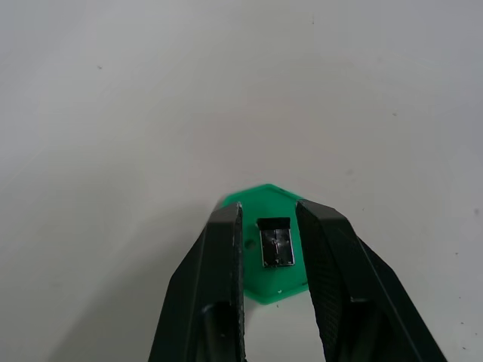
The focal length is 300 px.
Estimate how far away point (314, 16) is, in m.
0.199
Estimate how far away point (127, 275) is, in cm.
11.8
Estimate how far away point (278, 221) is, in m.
0.115
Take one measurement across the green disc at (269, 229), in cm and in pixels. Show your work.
Physical size ~ 4.6 cm
Opposite edges: (258, 186), (286, 296)
Size in pixels = sqrt((286 - 258)**2 + (296 - 186)**2) = 114 px
